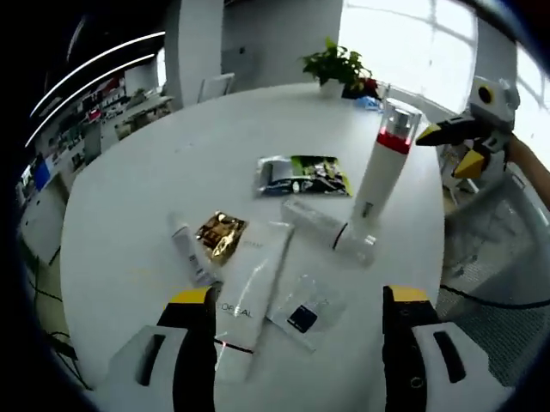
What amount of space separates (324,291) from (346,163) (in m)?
0.26

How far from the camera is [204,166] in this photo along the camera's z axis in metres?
0.32

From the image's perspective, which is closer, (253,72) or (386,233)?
(386,233)

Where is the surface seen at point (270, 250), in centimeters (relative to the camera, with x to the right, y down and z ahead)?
(-2.5, 4.1, 18.9)

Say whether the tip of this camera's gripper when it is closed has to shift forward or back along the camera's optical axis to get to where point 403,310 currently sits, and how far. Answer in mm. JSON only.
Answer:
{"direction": "back", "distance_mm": 53}

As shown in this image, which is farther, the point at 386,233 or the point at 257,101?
the point at 257,101

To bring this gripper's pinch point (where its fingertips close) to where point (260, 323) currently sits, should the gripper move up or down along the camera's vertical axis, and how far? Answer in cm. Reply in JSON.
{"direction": "down", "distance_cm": 4.7}

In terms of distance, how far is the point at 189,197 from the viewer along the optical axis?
0.854 feet

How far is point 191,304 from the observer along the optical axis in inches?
3.08

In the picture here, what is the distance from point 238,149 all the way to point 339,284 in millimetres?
334

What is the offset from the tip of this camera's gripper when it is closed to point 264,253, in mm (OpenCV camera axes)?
(-28, -7, 59)

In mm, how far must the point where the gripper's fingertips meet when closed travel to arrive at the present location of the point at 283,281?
60

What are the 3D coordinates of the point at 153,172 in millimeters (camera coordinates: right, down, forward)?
(-315, -89, 312)

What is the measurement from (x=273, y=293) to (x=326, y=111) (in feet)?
2.28

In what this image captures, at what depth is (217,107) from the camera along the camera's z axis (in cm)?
66.8

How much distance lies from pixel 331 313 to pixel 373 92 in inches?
60.13

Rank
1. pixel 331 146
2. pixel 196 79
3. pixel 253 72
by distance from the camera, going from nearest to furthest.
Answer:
1. pixel 331 146
2. pixel 196 79
3. pixel 253 72

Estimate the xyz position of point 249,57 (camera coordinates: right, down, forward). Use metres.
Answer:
(-0.690, -2.418, 2.034)

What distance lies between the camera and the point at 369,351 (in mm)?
126

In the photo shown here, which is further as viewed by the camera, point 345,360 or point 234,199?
point 234,199

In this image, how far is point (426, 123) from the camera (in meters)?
0.83

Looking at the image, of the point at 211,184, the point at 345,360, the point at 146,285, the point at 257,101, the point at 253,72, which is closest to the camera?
the point at 345,360

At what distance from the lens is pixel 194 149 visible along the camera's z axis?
37.5 cm

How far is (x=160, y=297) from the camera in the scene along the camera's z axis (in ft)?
0.48

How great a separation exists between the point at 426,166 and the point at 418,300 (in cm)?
46.3

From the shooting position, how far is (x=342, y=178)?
0.31 meters

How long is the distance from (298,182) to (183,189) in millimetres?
201
